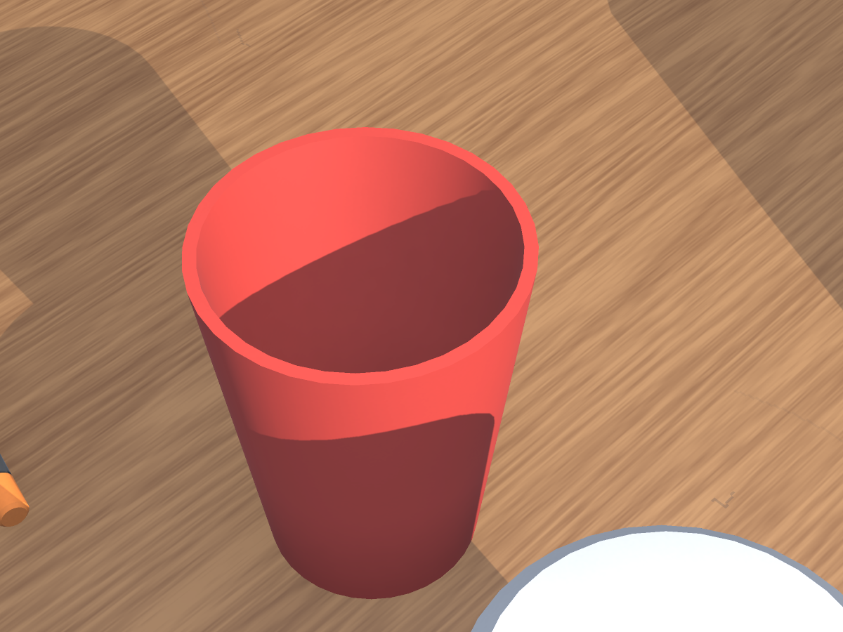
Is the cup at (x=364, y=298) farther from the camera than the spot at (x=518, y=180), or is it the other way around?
The spot at (x=518, y=180).
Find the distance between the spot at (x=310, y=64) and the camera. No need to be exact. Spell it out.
Fifty-three centimetres.
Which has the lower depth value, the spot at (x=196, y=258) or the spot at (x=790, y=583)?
The spot at (x=790, y=583).
